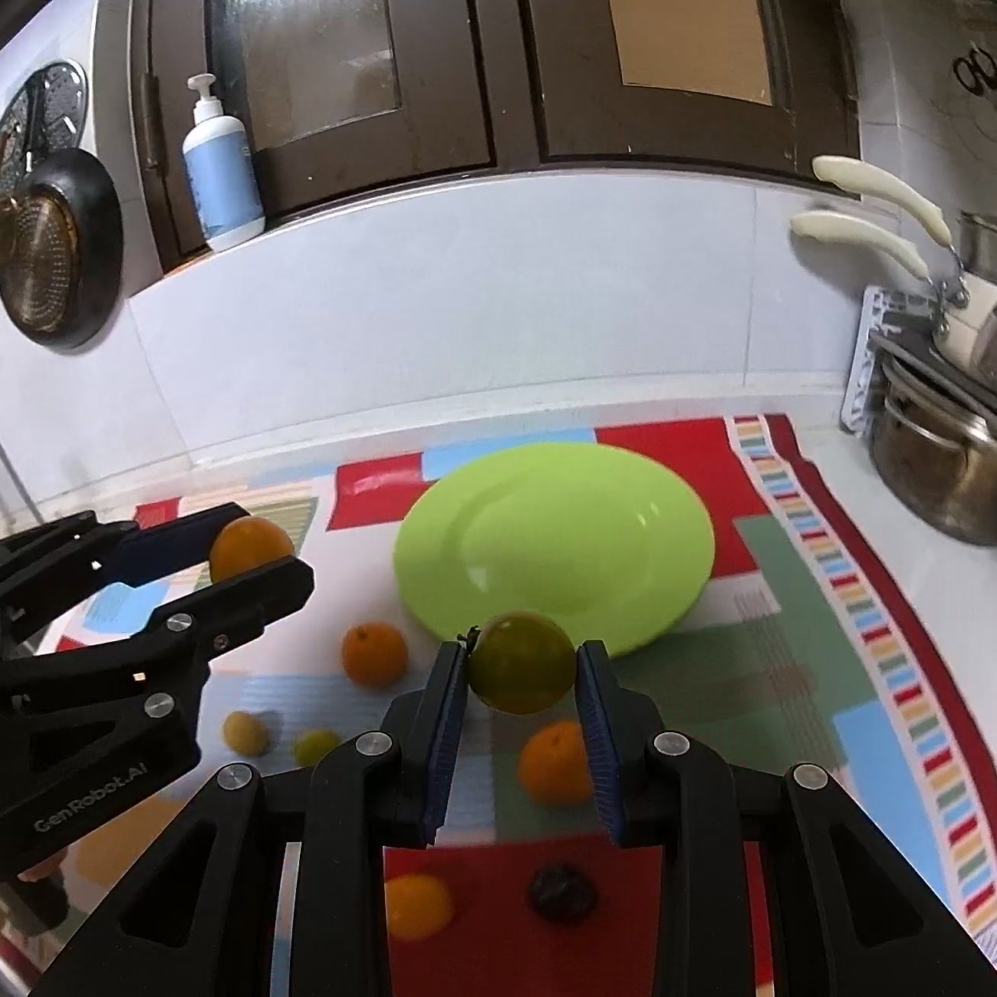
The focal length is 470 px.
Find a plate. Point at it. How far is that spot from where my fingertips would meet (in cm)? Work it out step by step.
Where the fingertips would meet: pixel (524, 657), depth ≈ 12.9 cm
Plate: pixel (637, 584), depth ≈ 28.9 cm
Ahead = object depth - fingertip depth = 28.9 - 12.9 = 16.0 cm
Right of the fingertips ≈ 7.2 cm
Down from the fingertips ≈ -0.1 cm
Total distance = √(ahead² + right² + down²) = √(16.0² + 7.2² + (-0.1)²) = 17.5 cm
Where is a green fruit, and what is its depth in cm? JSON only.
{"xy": [520, 662], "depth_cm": 11.1}
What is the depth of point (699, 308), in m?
0.363
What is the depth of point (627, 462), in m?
0.373
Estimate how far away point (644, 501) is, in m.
0.343
